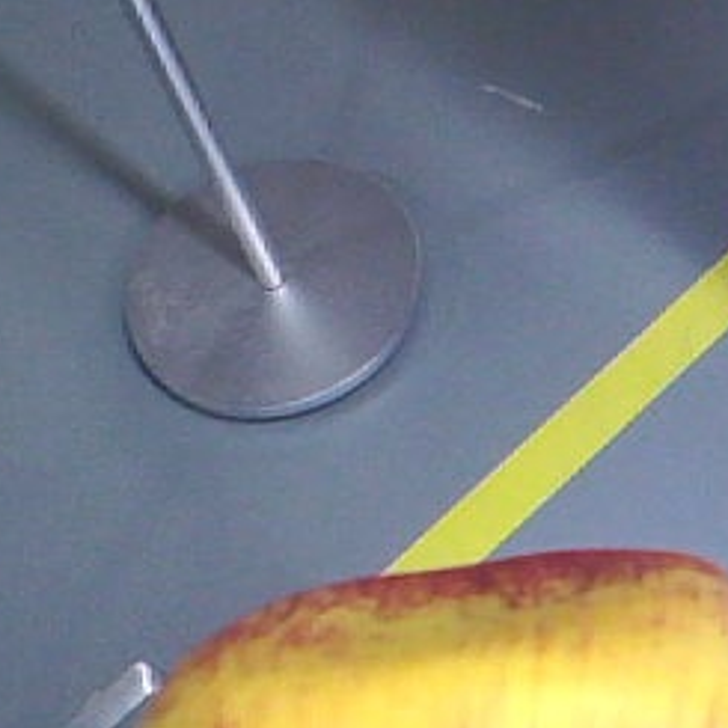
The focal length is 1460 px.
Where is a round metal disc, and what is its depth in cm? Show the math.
Position in the image: (248, 352)
Edges: (129, 289), (417, 289)
Size in the image = 417 − 129 = 288 px
True size ≈ 27.7 cm
Depth = focal length × true size ÷ size in the image = 1460 × 27.7 ÷ 288 = 140.4 cm
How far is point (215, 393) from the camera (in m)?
1.313
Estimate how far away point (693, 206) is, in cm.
137.1
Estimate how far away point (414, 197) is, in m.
1.418
